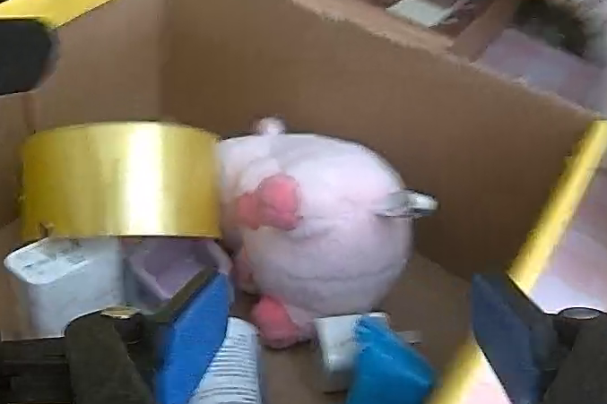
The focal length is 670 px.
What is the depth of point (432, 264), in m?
0.319
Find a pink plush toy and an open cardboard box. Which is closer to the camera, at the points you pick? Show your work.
Pink plush toy: at (317, 213), depth ≈ 24.8 cm
Open cardboard box: at (334, 74), depth ≈ 30.1 cm
Compare the depths: 24.8 < 30.1
Answer: pink plush toy
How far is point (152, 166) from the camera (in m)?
0.239
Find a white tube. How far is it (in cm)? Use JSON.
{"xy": [228, 402], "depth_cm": 21.5}
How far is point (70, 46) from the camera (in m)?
0.296
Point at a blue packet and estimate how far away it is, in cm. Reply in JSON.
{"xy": [383, 390], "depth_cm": 22.9}
